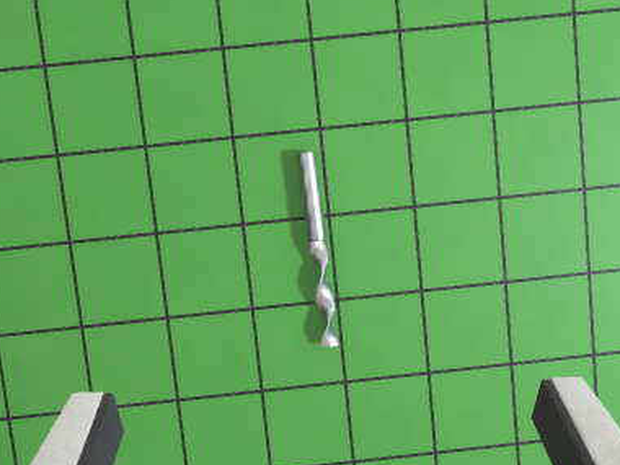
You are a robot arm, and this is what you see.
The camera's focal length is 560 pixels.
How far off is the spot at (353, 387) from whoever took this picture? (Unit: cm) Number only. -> 30.1
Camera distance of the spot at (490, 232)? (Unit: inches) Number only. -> 11.6
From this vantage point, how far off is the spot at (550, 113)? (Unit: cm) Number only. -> 28.8
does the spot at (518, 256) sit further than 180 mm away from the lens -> Yep.
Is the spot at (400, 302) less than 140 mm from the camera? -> Nope.
